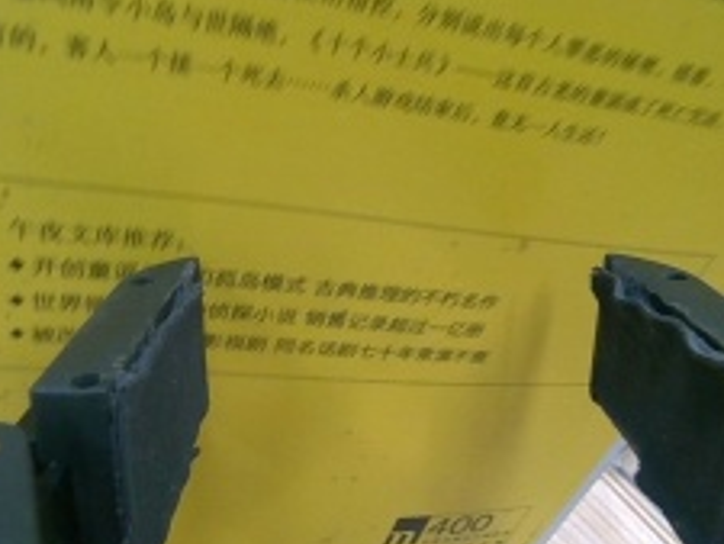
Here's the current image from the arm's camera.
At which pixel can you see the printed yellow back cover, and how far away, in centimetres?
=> <339, 191>, 10.7 cm
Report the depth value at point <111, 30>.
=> 8.7 cm
